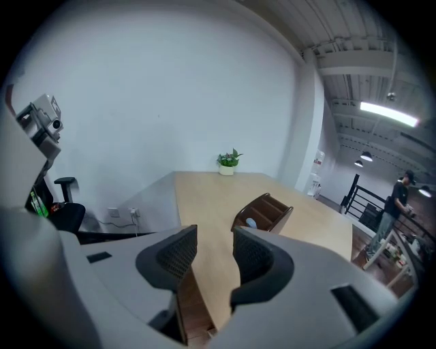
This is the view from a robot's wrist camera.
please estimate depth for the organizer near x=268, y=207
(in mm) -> Seen from the camera, the organizer near x=268, y=207 lies at a depth of 282 mm.
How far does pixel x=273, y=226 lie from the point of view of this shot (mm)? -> Pixel x=273, y=226 sits 223 mm from the camera.
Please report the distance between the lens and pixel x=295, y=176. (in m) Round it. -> From the lens, pixel x=295, y=176 is about 1.18 m away.
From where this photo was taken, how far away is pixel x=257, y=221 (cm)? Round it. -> The z-distance from the camera to pixel x=257, y=221 is 25 cm.
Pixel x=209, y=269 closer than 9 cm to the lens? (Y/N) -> N.
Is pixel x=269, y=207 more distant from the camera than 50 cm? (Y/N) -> N.
